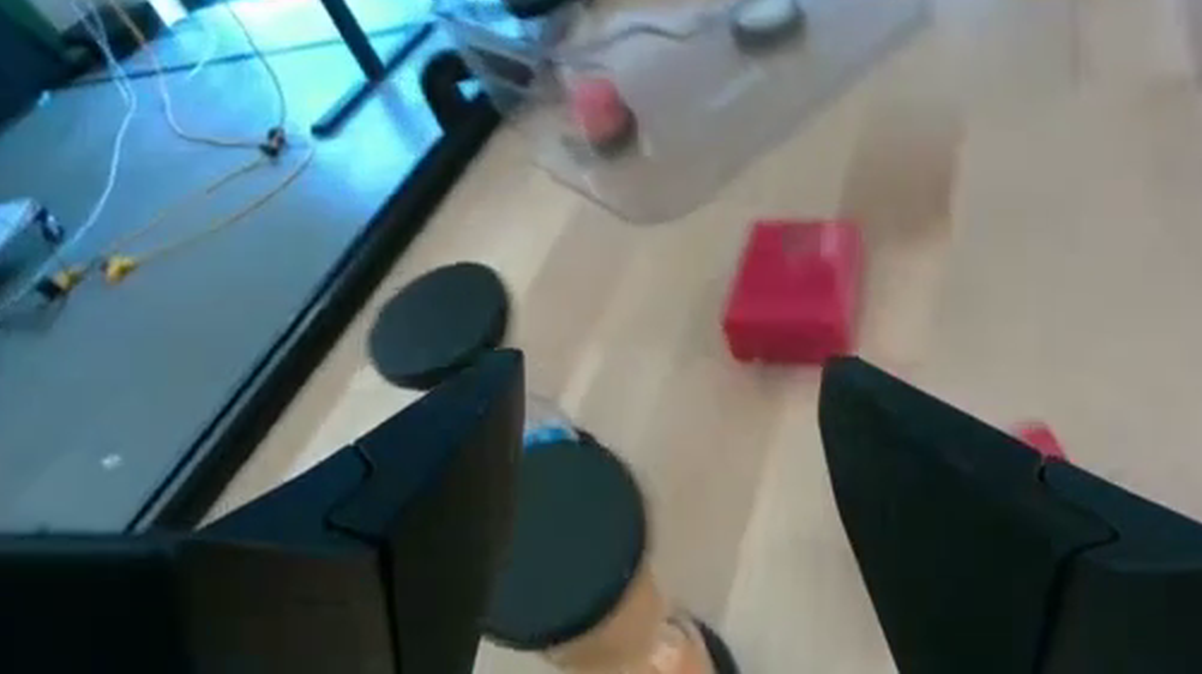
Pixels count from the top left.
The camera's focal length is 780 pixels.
Query: Distance, the dark round end cap at (442, 317) to the red block at (790, 313)?
Result: approximately 12.8 centimetres
Query: Width across the red block at (790, 313), please.
Result: approximately 4.7 centimetres
Query: Camera distance of the red block at (790, 313)?
Result: approximately 28.5 centimetres
